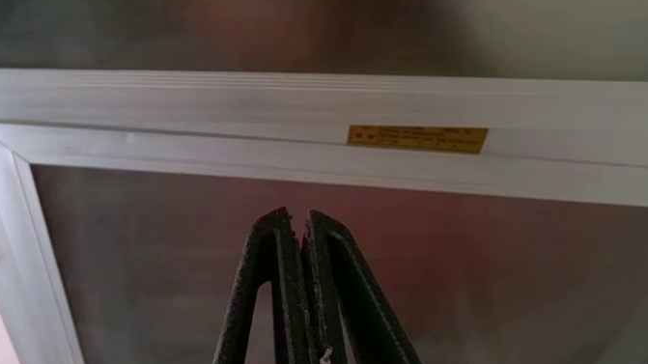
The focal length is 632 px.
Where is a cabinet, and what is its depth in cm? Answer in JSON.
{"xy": [398, 104], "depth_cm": 39.4}
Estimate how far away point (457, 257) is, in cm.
49.0
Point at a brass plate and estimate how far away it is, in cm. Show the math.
Pixel: (417, 137)
Endpoints: (346, 137), (485, 141)
Span in the image = √((485 − 346)² + (141 − 137)²) = 139 px
Actual span ≈ 8.9 cm
Distance from the camera = focal length × actual span ÷ span in the image = 632 × 8.9 ÷ 139 = 40.5 cm
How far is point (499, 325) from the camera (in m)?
0.546
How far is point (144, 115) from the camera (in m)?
0.421
